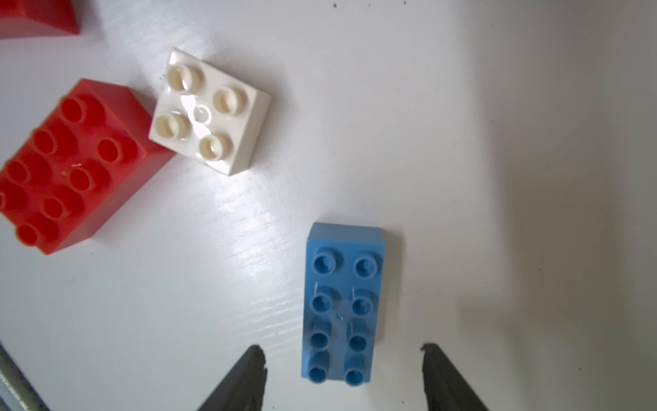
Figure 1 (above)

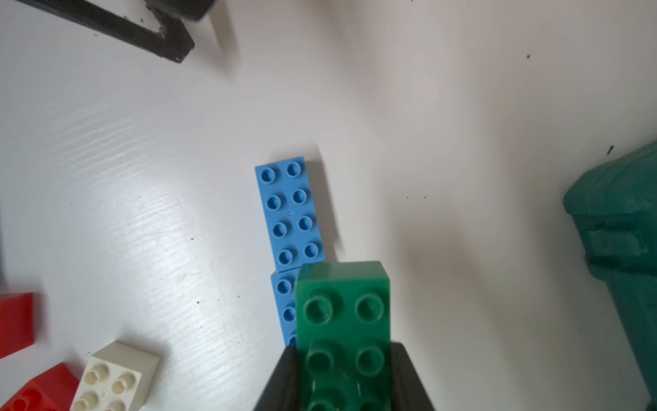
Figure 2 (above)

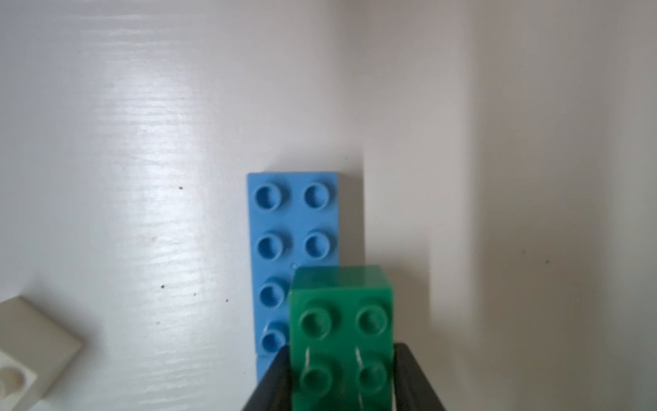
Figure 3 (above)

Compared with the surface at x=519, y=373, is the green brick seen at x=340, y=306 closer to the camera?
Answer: Yes.
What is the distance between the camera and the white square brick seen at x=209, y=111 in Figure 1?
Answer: 99 mm.
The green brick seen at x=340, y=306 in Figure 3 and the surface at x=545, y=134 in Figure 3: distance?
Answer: 117 mm.
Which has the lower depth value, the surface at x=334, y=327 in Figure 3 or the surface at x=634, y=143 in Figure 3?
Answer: The surface at x=334, y=327 in Figure 3.
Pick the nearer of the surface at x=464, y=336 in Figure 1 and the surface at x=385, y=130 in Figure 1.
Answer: The surface at x=385, y=130 in Figure 1.
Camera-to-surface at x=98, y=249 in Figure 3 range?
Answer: 112 mm.
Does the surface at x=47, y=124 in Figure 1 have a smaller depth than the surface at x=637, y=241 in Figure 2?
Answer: Yes.
